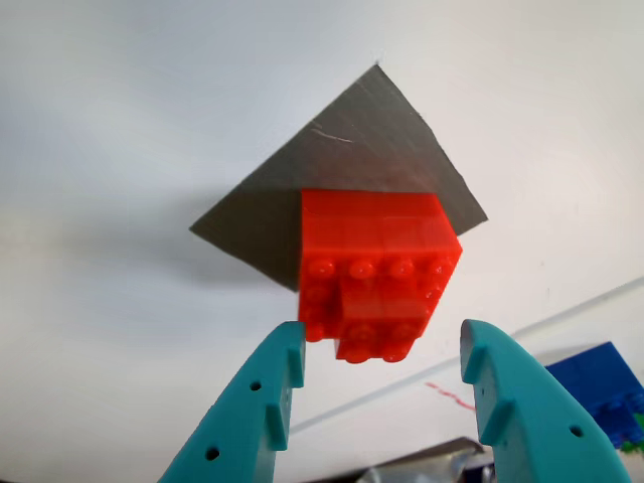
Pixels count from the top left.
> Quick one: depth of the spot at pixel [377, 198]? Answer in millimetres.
82 mm
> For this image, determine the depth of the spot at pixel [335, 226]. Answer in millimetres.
73 mm
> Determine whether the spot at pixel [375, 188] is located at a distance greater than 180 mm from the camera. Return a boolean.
false
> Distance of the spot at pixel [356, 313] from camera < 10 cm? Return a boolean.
true
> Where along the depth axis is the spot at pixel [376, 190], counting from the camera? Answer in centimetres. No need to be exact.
8 cm
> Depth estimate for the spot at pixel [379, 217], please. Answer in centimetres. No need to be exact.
8 cm
